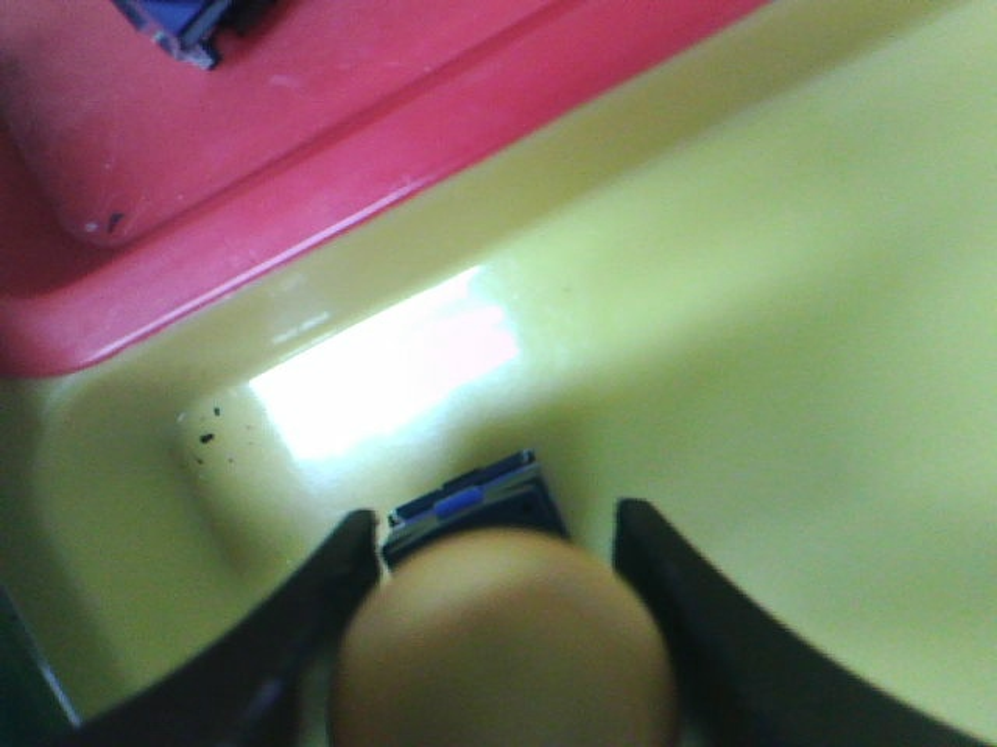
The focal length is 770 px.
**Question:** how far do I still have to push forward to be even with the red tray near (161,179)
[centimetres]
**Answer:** 6.3 cm

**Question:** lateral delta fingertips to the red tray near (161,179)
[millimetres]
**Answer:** 72 mm left

